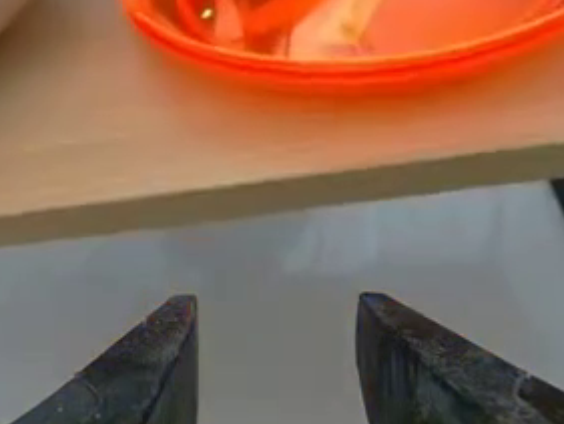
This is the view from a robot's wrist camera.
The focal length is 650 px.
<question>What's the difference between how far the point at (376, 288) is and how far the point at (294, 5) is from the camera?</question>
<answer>10.5 centimetres</answer>
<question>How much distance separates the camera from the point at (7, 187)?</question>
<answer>16.7 centimetres</answer>
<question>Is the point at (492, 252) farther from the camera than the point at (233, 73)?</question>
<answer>Yes</answer>
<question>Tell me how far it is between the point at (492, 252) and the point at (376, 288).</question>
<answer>5.8 centimetres</answer>
